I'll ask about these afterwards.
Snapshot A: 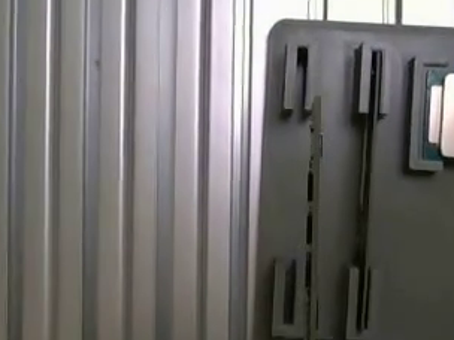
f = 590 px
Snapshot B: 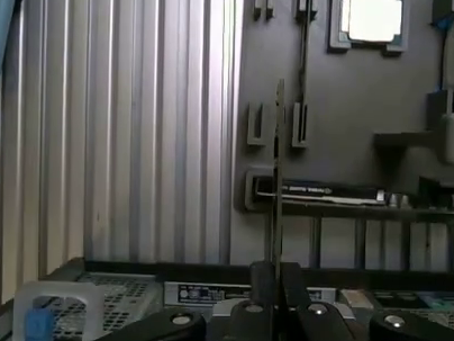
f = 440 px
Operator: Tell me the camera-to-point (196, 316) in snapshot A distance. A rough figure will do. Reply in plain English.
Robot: Roughly 31 centimetres.
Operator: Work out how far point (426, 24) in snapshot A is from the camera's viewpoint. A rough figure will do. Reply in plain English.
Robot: 31 centimetres or so.
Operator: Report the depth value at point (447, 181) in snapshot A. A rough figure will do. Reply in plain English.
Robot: Somewhere near 30 centimetres.
